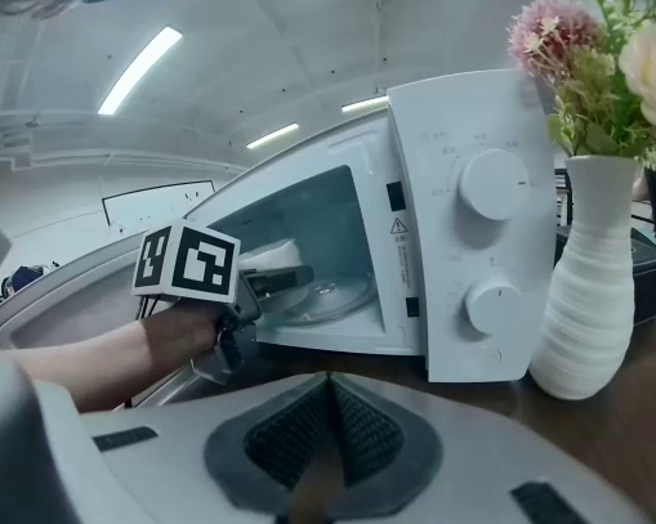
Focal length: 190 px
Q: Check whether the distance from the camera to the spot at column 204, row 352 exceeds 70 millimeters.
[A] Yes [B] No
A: A
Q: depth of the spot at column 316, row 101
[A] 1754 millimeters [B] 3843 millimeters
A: B
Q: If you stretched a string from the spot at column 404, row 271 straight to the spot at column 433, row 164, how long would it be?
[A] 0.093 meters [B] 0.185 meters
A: A
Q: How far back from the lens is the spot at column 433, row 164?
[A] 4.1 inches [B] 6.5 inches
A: A
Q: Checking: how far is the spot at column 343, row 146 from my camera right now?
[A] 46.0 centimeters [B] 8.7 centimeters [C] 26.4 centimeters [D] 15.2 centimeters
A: D
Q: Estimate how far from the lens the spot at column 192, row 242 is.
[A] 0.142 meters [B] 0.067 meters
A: A
